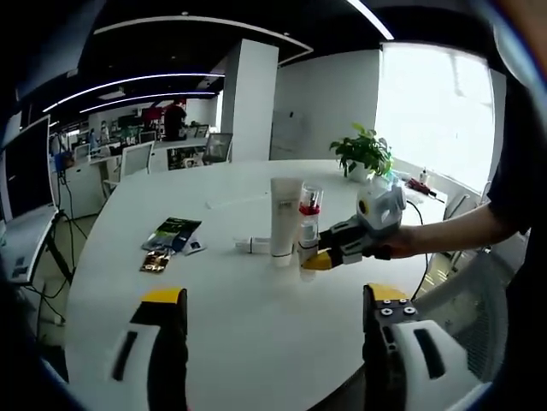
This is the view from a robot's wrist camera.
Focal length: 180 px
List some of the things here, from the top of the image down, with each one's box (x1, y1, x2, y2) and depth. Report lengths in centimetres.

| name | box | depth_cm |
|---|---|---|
| green potted plant | [329, 123, 392, 182] | 93.3 |
| black computer monitor | [139, 131, 156, 144] | 308.1 |
| gray mesh chair | [201, 133, 233, 165] | 212.4 |
| gray mesh chair | [103, 141, 154, 199] | 128.2 |
| white squeeze tube | [270, 178, 303, 267] | 29.4 |
| clear spray bottle | [297, 185, 323, 265] | 32.6 |
| white small tube | [297, 240, 319, 266] | 27.7 |
| brown foil packet | [140, 249, 173, 274] | 31.5 |

